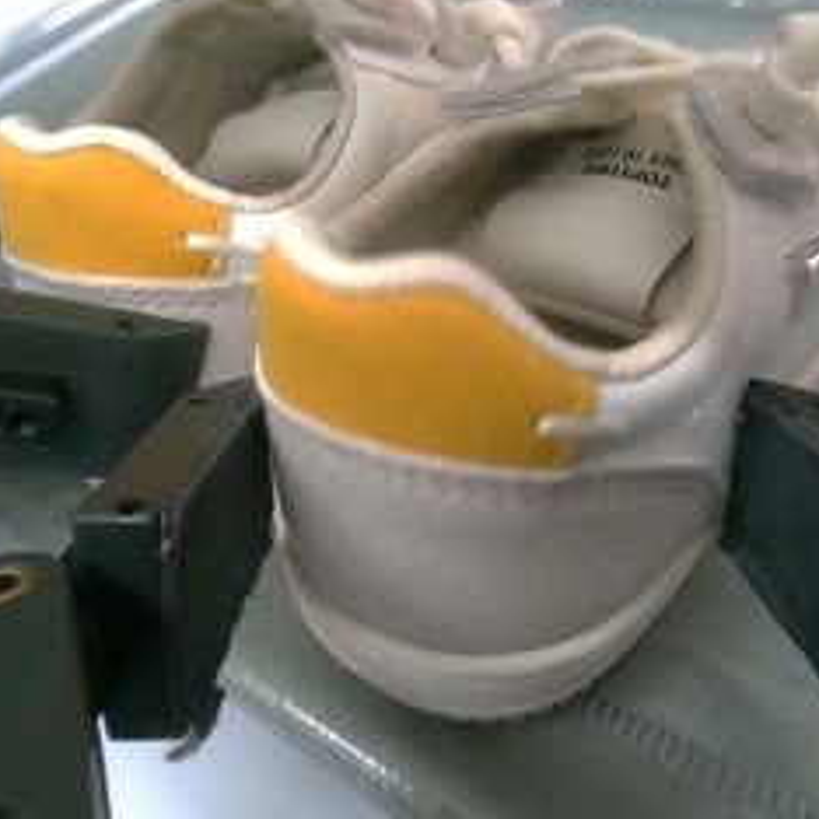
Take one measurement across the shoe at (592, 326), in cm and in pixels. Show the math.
Real span ≈ 5.3 cm
Edges: (399, 170), (733, 440)
Span in the image = √((733 - 399)² + (440 - 170)²) = 429 px
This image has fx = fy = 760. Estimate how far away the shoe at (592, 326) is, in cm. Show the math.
Depth = focal length · real span / span in the image = 760 · 5.3 / 429 = 9.4 cm
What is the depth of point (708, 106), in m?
0.08
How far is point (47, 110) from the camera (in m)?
0.27
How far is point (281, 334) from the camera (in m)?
0.08
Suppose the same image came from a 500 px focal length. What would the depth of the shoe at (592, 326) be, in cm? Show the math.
Depth = focal length · real span / span in the image = 500 · 5.3 / 429 = 6.2 cm
